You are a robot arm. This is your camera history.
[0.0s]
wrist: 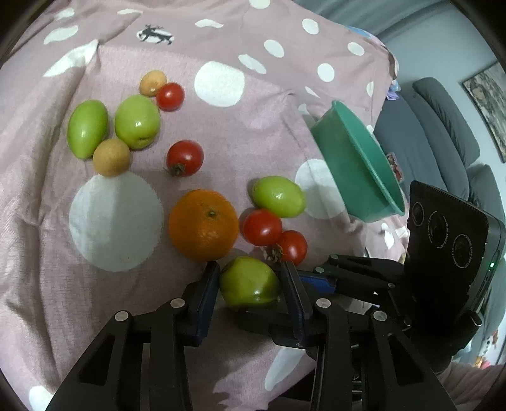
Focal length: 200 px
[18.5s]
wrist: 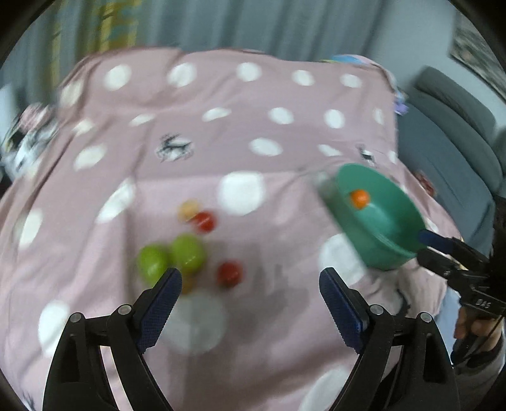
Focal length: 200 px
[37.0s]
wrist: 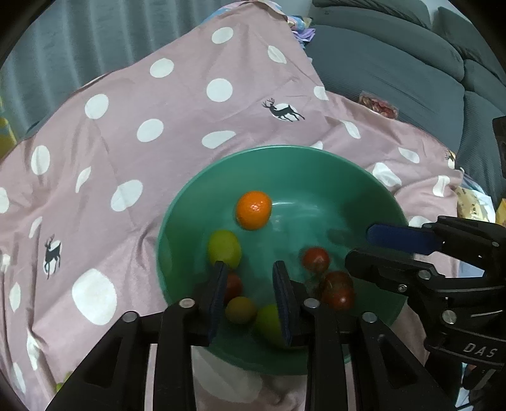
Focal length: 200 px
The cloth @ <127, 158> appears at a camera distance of 0.342 metres.
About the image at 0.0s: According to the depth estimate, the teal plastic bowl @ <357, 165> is 0.189 metres from the camera.
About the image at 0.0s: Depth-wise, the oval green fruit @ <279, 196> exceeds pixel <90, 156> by 0.061 metres.
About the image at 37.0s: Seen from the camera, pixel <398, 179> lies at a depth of 0.295 metres.
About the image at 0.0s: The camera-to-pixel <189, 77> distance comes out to 0.173 metres.
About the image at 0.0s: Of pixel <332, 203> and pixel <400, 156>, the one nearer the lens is pixel <332, 203>.
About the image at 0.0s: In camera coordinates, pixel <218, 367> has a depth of 0.084 metres.
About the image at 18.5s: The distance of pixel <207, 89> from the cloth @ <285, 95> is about 0.246 metres.
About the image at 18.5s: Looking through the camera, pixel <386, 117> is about 0.554 metres away.
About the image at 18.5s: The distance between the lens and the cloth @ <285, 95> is 0.538 metres.
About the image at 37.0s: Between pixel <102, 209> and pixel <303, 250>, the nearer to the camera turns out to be pixel <303, 250>.
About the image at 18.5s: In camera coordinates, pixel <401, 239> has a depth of 0.300 metres.
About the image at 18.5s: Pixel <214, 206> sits 0.276 metres from the camera.
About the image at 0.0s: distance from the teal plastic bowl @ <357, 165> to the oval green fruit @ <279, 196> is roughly 0.109 metres
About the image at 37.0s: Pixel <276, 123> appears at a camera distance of 0.406 metres.
